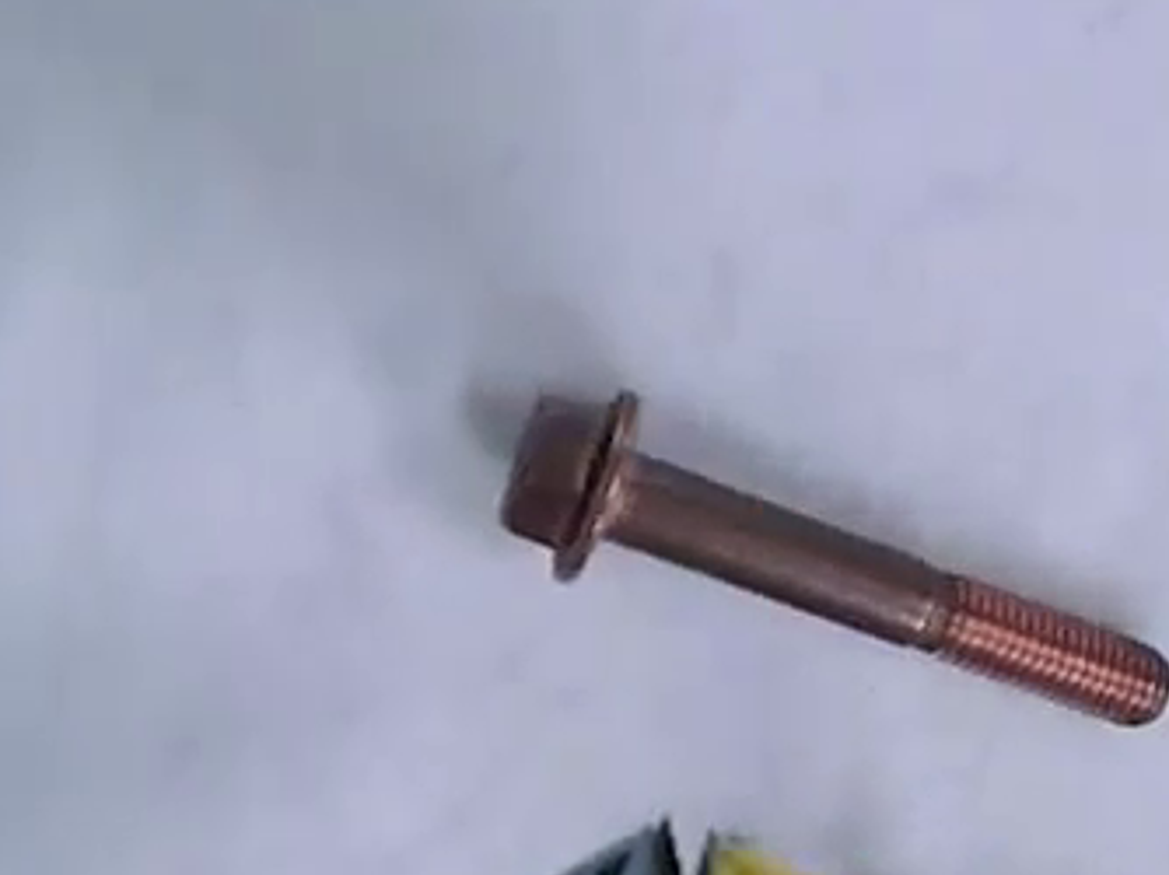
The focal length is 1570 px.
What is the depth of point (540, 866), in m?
0.18
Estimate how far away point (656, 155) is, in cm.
16.2
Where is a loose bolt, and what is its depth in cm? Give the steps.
Pixel: (834, 572)
Edges: (514, 464), (1069, 609)
Apparent span = √((1069 - 514)² + (609 - 464)²) = 574 px
Actual span ≈ 6.5 cm
Distance from the camera = focal length × actual span / apparent span = 1570 × 6.5 / 574 = 17.8 cm
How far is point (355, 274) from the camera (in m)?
0.16
